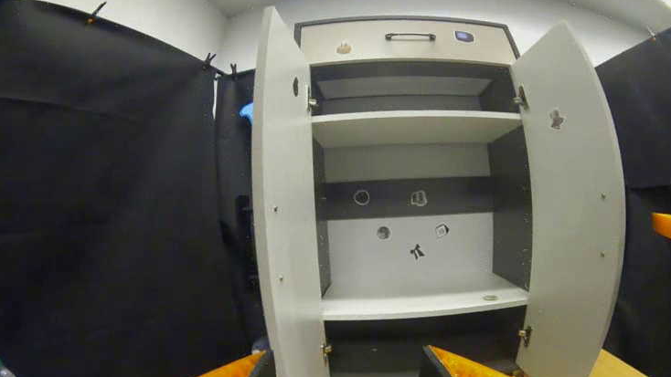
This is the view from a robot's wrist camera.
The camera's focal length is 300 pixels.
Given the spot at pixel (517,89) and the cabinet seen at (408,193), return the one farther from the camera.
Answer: The cabinet seen at (408,193).
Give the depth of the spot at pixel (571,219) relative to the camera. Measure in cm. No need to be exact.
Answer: 37 cm.
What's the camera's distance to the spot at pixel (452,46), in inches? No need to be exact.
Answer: 21 in.
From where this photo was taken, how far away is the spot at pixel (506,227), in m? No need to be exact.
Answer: 0.66 m.
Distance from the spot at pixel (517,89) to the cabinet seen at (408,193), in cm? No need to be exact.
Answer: 43 cm.
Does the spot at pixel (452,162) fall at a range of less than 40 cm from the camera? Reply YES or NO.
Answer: NO.
